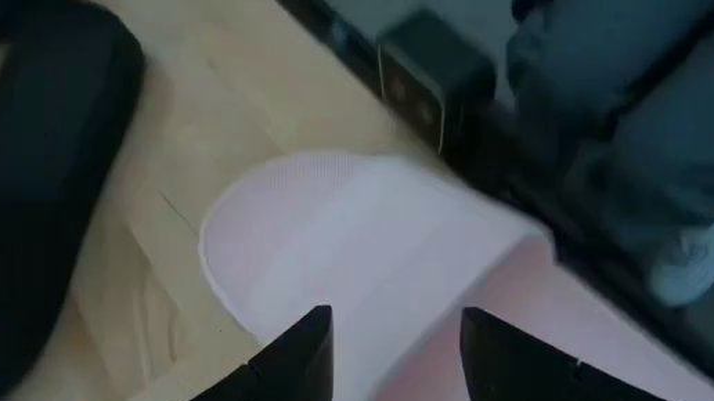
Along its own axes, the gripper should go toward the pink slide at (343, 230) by 1.5 cm left and 0.6 cm up.
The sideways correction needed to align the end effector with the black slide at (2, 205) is 18.3 cm left.
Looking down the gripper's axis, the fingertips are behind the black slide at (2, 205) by 11.3 cm.
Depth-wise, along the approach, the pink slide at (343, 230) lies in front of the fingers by 6.3 cm.
